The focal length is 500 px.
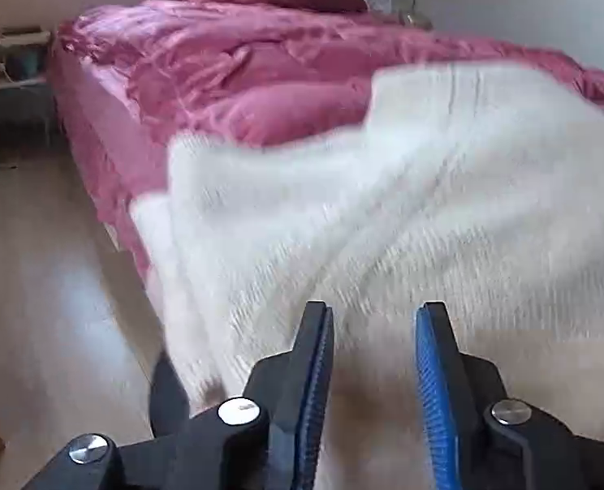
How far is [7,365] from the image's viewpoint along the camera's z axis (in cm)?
96.8

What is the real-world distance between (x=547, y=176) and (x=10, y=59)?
212.3cm

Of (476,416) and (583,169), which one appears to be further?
(583,169)

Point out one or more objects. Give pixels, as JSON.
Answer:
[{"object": "cream knit sweater", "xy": [448, 233]}]

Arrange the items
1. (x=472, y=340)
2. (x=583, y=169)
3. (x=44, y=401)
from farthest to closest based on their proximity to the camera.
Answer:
(x=44, y=401), (x=583, y=169), (x=472, y=340)

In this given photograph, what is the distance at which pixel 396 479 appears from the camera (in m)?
0.113

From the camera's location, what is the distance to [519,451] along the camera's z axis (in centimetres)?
7.0

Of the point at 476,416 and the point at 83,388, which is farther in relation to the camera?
the point at 83,388

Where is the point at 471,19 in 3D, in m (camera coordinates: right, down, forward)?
(0.887, -1.197, 2.364)

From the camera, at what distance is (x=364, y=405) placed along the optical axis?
12.6 centimetres

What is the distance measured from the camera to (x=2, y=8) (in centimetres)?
165.0

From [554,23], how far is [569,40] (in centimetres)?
10.9

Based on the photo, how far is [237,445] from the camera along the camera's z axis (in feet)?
0.250

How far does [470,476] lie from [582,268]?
121 millimetres

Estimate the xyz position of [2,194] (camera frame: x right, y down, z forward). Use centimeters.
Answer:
(-118.8, -15.6, 171.3)

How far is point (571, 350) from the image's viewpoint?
14.5cm

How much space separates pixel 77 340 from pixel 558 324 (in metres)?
1.129

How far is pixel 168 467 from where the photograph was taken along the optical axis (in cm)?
7.5
